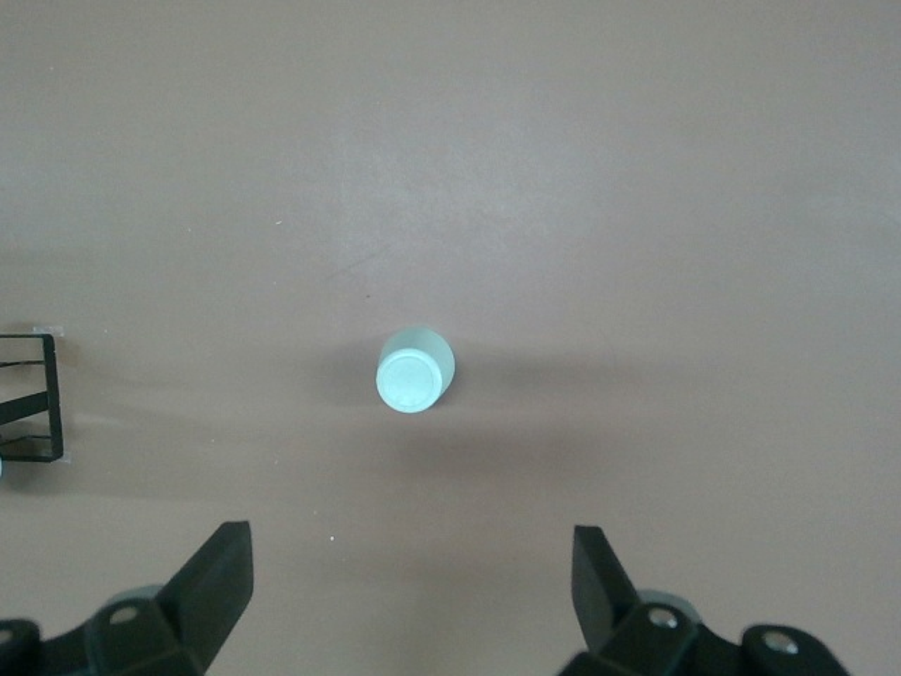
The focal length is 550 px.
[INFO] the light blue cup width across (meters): 0.06
